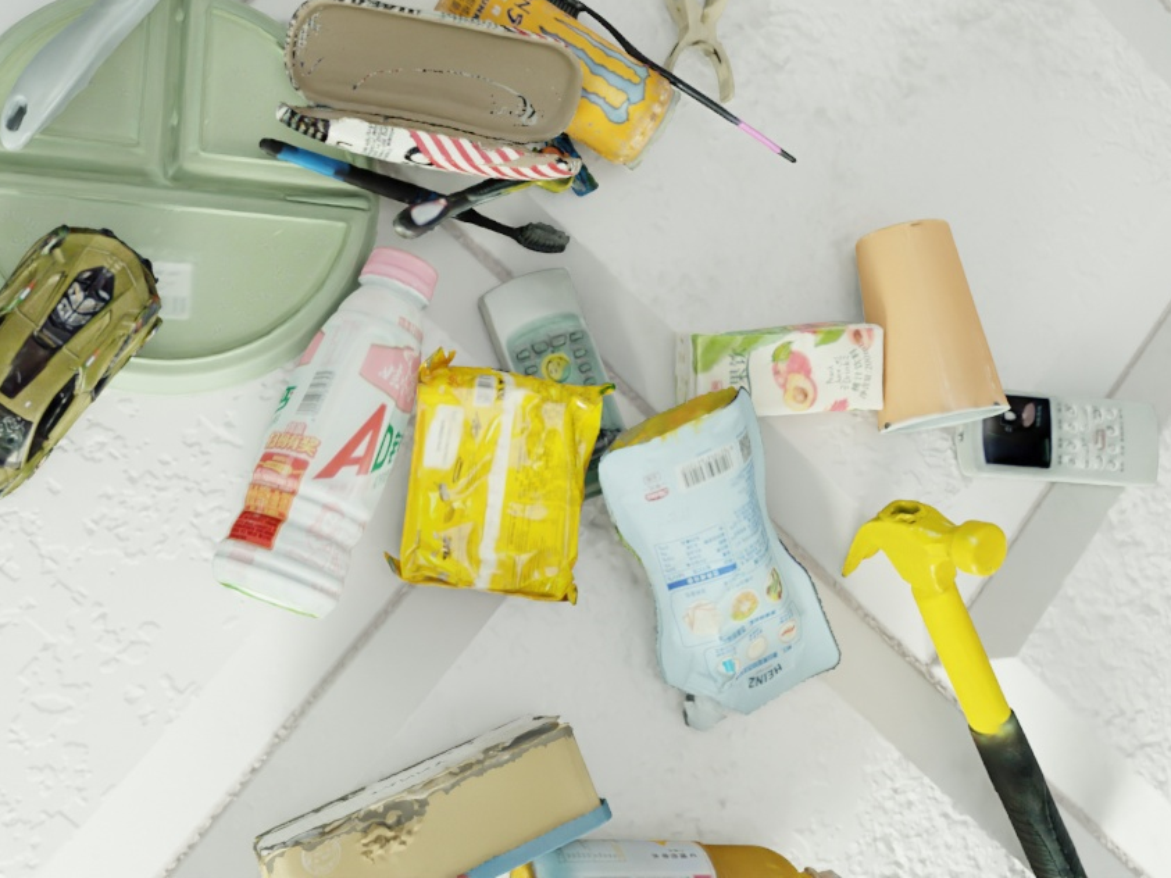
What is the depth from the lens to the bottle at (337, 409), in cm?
67.6
